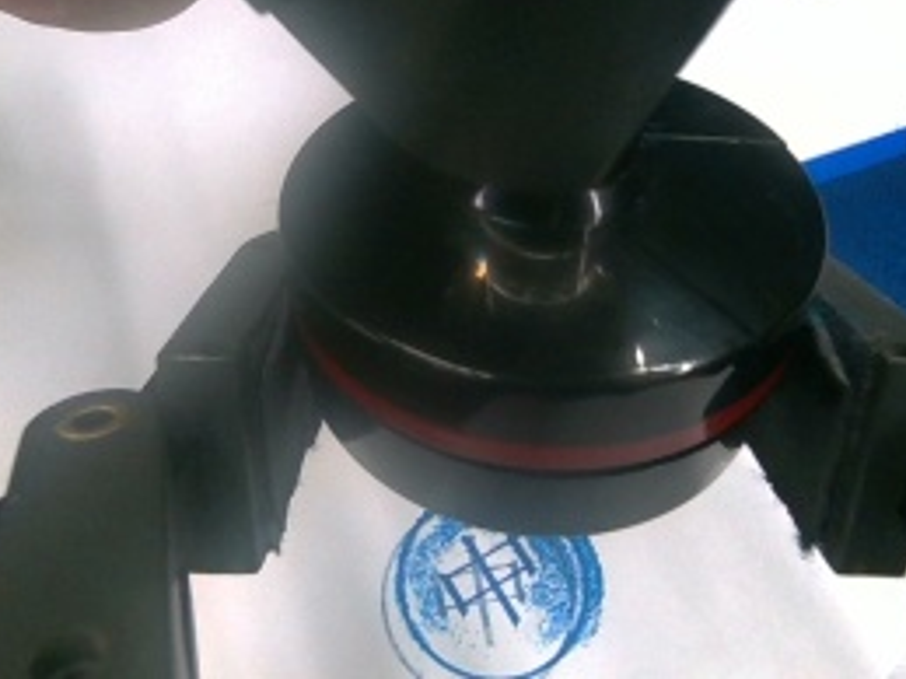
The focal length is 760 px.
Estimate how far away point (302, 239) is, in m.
0.080
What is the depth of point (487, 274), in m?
0.076
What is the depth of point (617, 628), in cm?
15.2
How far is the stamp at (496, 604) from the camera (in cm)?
15.5
